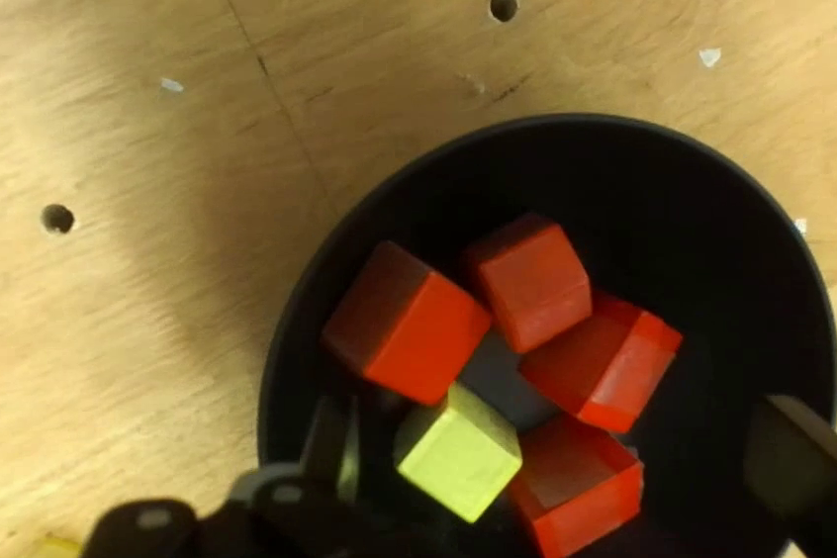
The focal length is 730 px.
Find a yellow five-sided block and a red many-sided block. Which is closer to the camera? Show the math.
Yellow five-sided block: at (459, 458), depth ≈ 23.6 cm
Red many-sided block: at (407, 327), depth ≈ 21.2 cm
Compare the depths: 21.2 < 23.6
Closer: red many-sided block
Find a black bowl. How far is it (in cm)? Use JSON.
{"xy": [692, 248], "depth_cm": 24.0}
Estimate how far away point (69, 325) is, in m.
0.237
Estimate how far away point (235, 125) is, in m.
0.232
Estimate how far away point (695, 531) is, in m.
0.260
